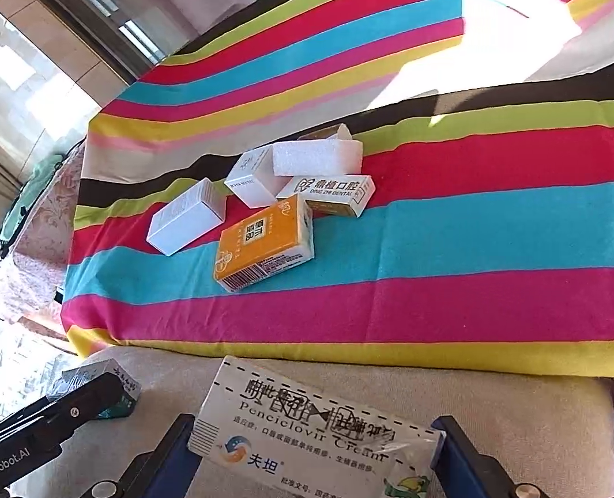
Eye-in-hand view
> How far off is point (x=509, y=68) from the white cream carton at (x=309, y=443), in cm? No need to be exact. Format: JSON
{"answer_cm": 37}
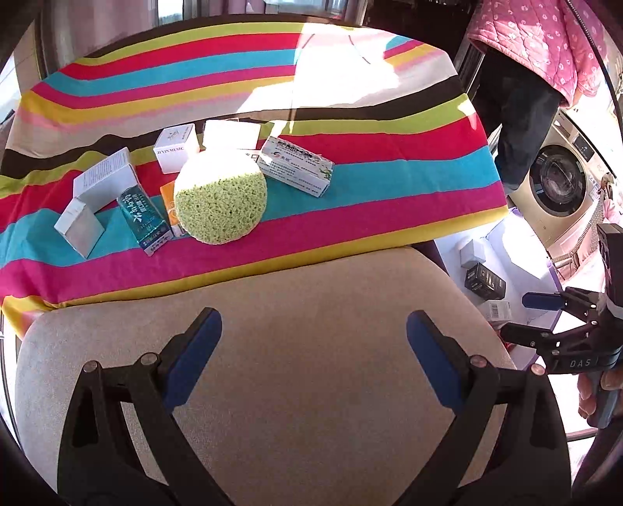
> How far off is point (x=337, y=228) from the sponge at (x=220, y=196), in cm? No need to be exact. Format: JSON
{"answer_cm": 11}
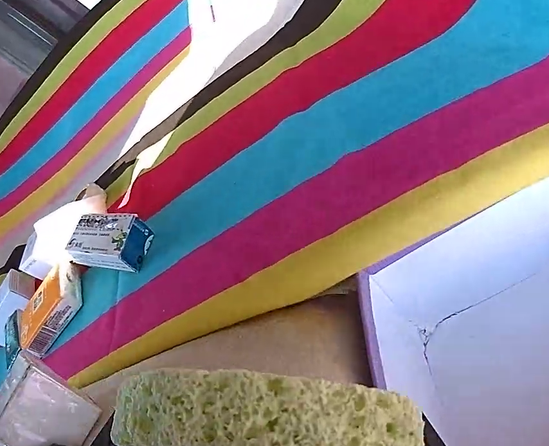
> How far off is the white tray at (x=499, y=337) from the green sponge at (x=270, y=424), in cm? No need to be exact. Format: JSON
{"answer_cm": 23}
